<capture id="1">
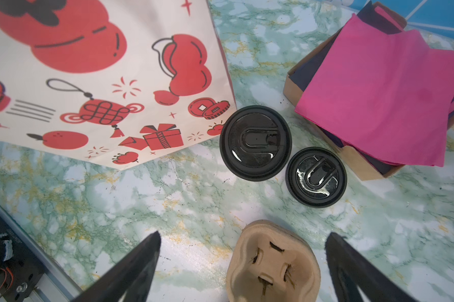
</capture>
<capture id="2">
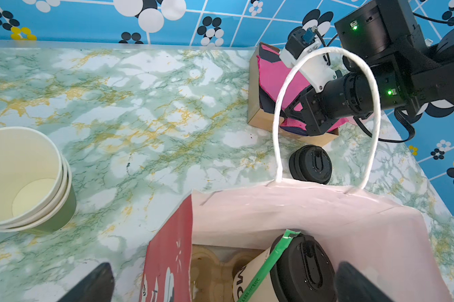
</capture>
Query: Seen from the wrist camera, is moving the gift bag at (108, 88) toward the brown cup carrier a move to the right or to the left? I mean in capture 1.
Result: Right.
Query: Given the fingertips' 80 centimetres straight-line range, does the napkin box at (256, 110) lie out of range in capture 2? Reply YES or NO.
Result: NO.
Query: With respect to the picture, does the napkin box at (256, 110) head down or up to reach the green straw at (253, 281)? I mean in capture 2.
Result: Down.
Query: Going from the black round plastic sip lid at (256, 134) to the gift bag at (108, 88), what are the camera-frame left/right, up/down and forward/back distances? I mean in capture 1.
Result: 12.6 centimetres left / 3.1 centimetres up / 6.0 centimetres back.
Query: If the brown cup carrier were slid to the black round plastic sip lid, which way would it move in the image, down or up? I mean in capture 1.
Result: Up.
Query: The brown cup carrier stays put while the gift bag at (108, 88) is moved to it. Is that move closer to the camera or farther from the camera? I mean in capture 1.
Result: Farther.
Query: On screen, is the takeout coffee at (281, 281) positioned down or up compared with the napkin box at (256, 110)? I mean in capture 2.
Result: Down.
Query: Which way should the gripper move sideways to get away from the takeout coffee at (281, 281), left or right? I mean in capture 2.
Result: Left.
